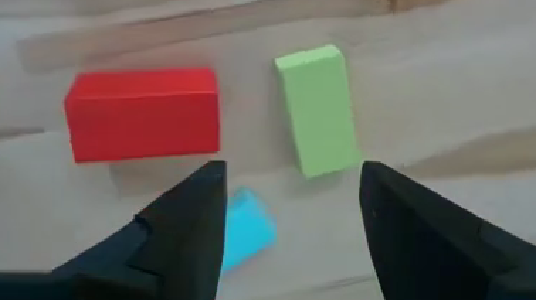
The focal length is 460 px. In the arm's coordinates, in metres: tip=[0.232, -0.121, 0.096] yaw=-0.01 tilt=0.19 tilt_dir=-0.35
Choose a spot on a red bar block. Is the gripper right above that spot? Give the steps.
Red bar block: at (141, 113)
Going straight down, the gripper lands at: (239, 50)
Offset right in the picture ≈ -0.044 m
Offset up in the picture ≈ -0.016 m
Picture right, in the arm's axes = (cos(yaw), sin(yaw)) = (cos(-0.01), sin(-0.01)) = (1.000, -0.010)
Picture up, in the arm's axes = (-sin(yaw), cos(yaw)) = (0.010, 1.000)
Move = offset right × picture right + offset up × picture up = -0.044 × (1.000, -0.010) + (-0.016) × (0.010, 1.000) = (-0.044, -0.016) m
New position = tip + move = (0.232, -0.121) + (-0.044, -0.016) = (0.188, -0.137) m
Length of the move = √((-0.044)² + (-0.016)²) = 0.047 m
Lined up (within 0.02 m)? 0.047 ≥ 0.02, so no
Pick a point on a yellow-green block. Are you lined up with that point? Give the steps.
Yellow-green block: at (311, 70)
Going straight down, the gripper lands at: (239, 50)
Offset right in the picture ≈ 0.031 m
Offset up in the picture ≈ -0.009 m
Picture right, in the arm's axes = (cos(yaw), sin(yaw)) = (cos(-0.01), sin(-0.01)) = (1.000, -0.010)
Picture up, in the arm's axes = (-sin(yaw), cos(yaw)) = (0.010, 1.000)
Move = offset right × picture right + offset up × picture up = 0.031 × (1.000, -0.010) + (-0.009) × (0.010, 1.000) = (0.031, -0.009) m
New position = tip + move = (0.232, -0.121) + (0.031, -0.009) = (0.263, -0.130) m
Length of the move = √(0.031² + (-0.009)²) = 0.032 m
Lined up (within 0.02 m)? 0.032 ≥ 0.02, so no
